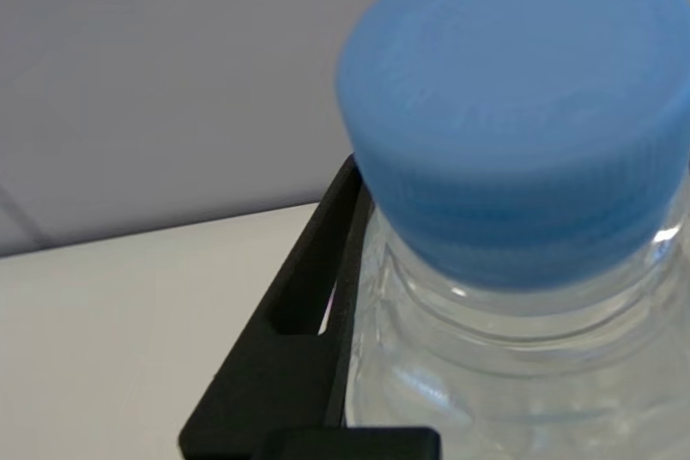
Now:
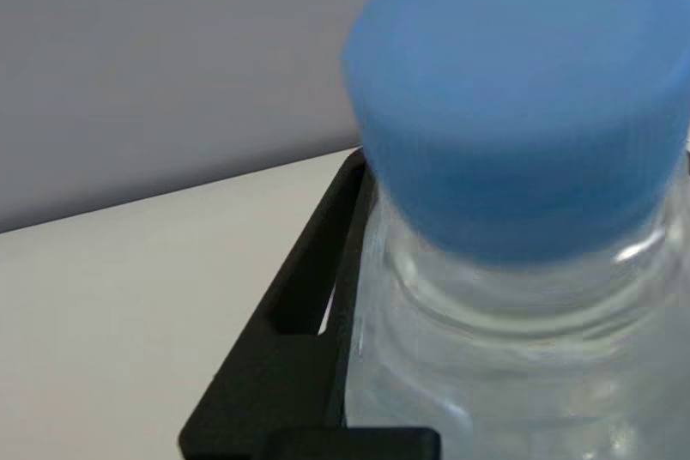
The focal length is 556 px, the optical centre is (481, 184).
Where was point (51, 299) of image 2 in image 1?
[235, 291]
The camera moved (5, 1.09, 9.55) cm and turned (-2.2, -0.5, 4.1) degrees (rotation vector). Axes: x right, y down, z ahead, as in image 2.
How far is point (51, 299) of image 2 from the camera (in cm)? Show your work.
Match in image 1: (235, 291)
Lens distortion: small
Without the rotation = (235, 291) rotated by (2.2, 0.5, -4.1) degrees = (250, 286)
Parallax in x = 250 - 51 = 199 px
Pixels from centre = 250 - 481 = -231 px
Depth = (focal length · move right - pixels from centre · move ahead) / parallax = (556 · 5 - (-231) · 9.55) / 199 = (2780 - (-2206.05)) / 199 = 4986.05 / 199 = 25.1 cm
